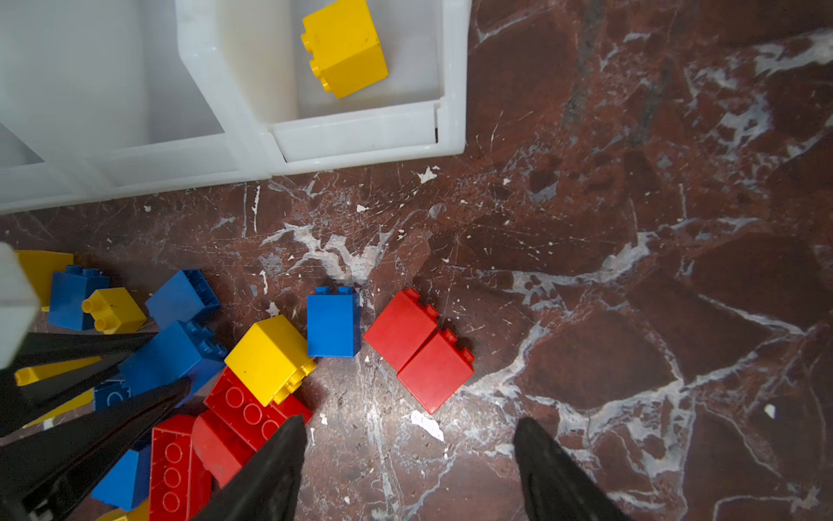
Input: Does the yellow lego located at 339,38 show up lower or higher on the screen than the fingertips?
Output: Higher.
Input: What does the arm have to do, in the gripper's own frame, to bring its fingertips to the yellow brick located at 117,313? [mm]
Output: left 214 / down 40 / forward 111
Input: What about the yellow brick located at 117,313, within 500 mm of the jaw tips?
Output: Yes.
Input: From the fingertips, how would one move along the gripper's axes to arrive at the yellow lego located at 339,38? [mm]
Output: left 41 / up 119 / forward 142
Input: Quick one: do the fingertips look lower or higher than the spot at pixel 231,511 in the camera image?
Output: Higher.
